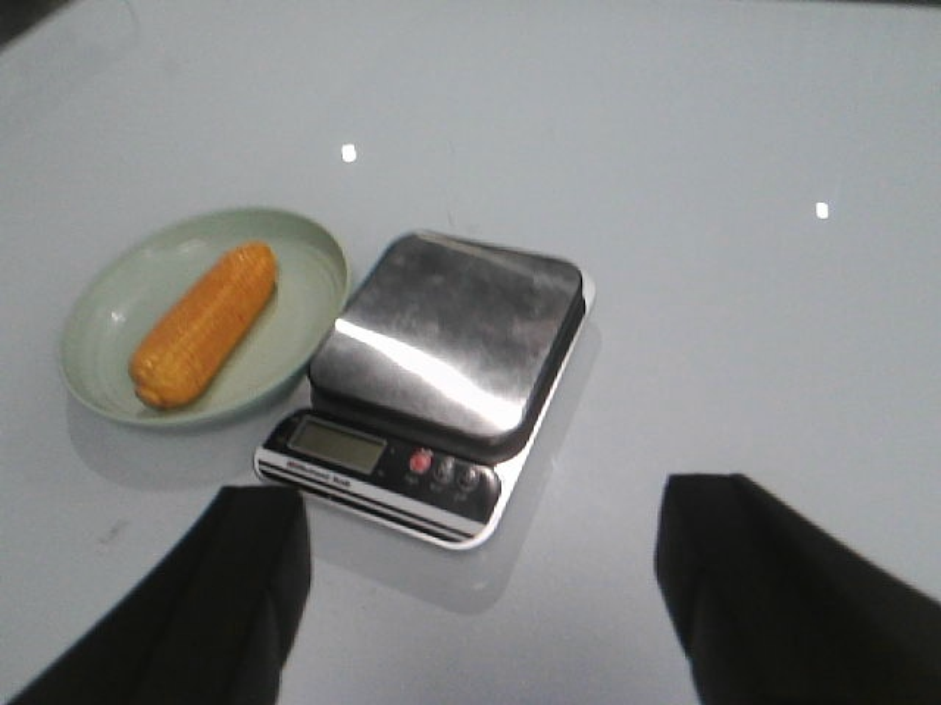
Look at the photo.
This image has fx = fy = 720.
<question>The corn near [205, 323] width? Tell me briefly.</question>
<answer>Somewhere near 46 millimeters.</answer>
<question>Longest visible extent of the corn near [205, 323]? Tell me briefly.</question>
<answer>Looks like 134 millimeters.</answer>
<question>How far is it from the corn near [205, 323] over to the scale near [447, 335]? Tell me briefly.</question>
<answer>My estimate is 157 millimeters.</answer>
